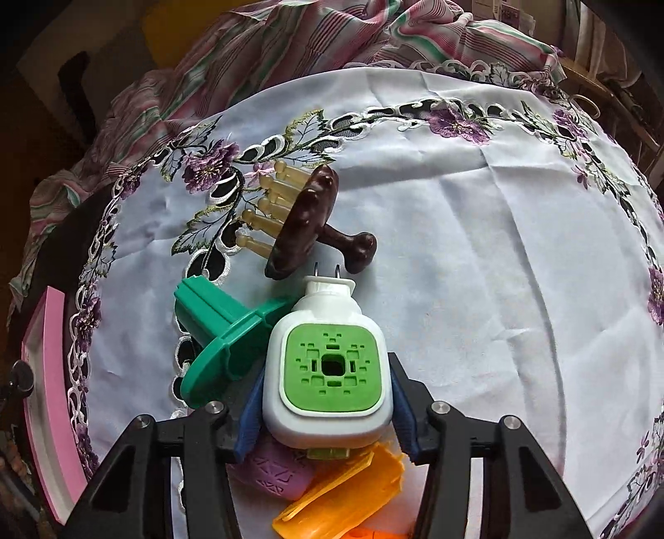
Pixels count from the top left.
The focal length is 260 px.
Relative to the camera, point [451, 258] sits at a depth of one hundred thirty-four millimetres.
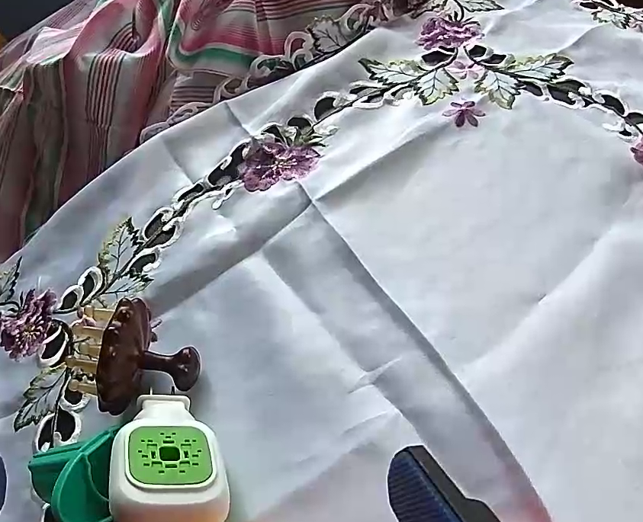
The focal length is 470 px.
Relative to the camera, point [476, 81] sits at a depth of three hundred thirty-three millimetres.
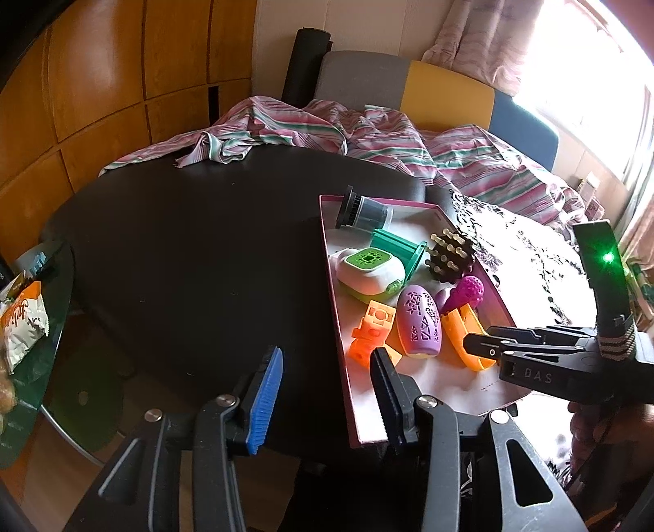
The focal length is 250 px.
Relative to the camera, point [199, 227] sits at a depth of three hundred sixteen millimetres.
